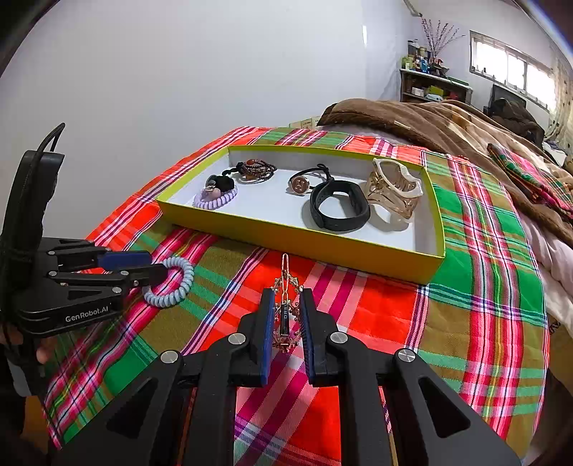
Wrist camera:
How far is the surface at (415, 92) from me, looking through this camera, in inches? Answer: 59.6
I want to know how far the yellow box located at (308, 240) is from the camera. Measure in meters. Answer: 0.161
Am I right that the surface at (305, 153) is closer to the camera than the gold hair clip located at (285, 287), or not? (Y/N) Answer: N
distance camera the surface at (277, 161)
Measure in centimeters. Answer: 29.2
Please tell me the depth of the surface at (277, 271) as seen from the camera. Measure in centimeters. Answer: 17.2
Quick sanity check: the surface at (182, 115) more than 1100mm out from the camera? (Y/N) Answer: N
